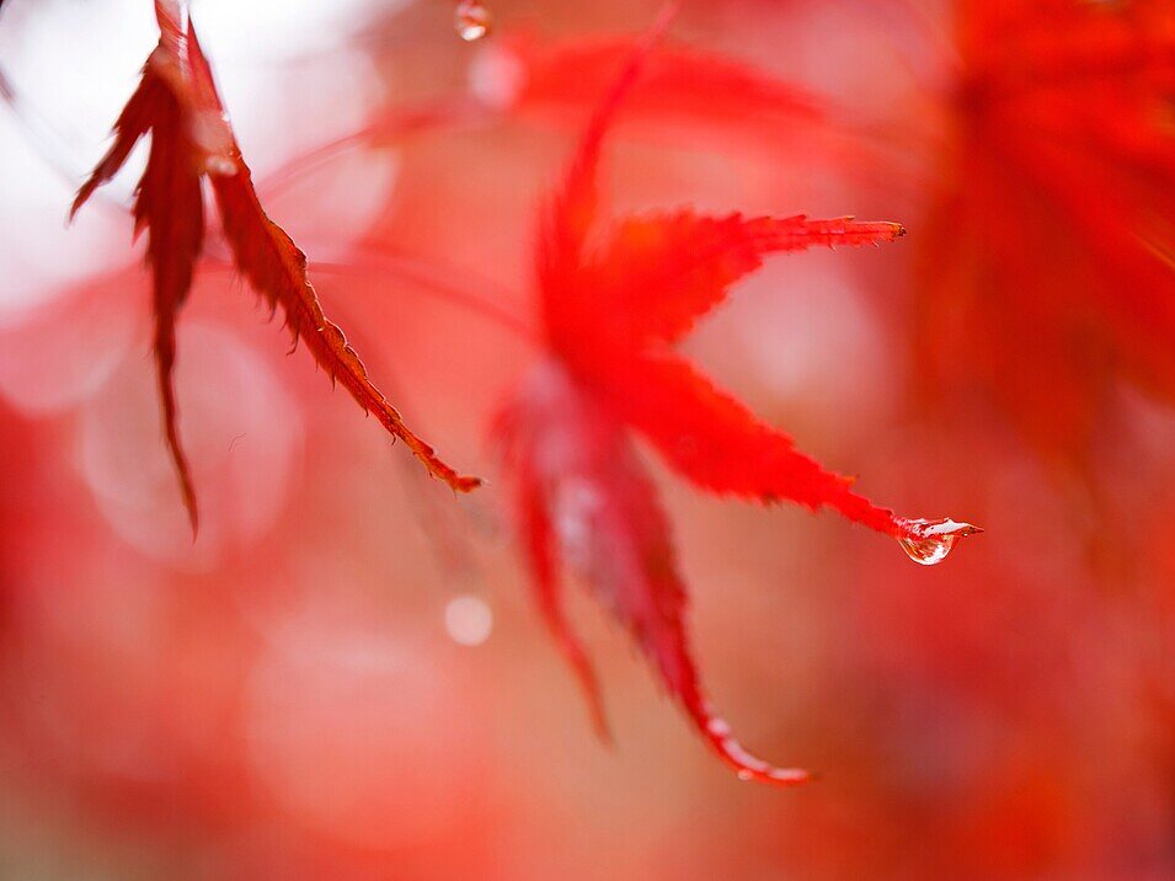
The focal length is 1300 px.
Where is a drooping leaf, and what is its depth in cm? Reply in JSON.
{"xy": [655, 401], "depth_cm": 10.2}
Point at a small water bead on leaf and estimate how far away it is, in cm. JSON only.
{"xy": [932, 539], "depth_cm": 8.0}
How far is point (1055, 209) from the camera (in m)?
0.12
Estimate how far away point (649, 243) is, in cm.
9.9
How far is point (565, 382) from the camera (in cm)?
11.4
